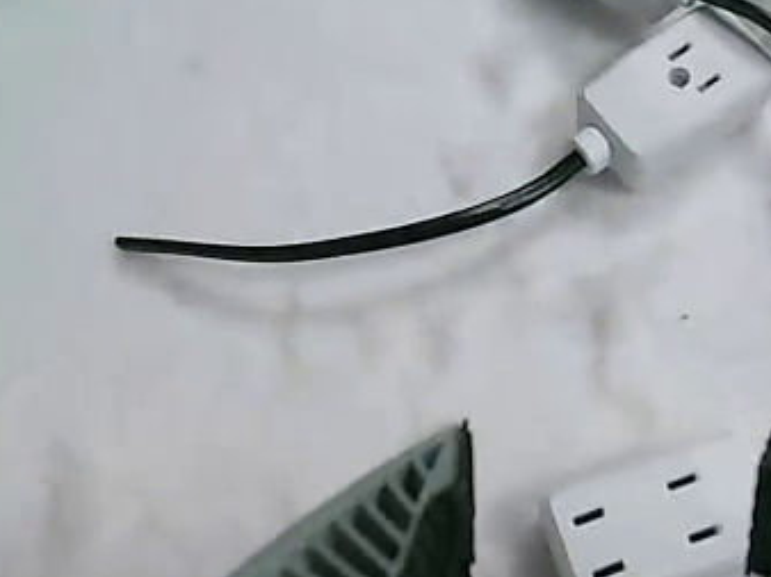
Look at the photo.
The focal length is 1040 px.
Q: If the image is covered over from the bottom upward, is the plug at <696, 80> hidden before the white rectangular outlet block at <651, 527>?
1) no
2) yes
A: 1)
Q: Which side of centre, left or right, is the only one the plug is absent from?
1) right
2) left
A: 2)
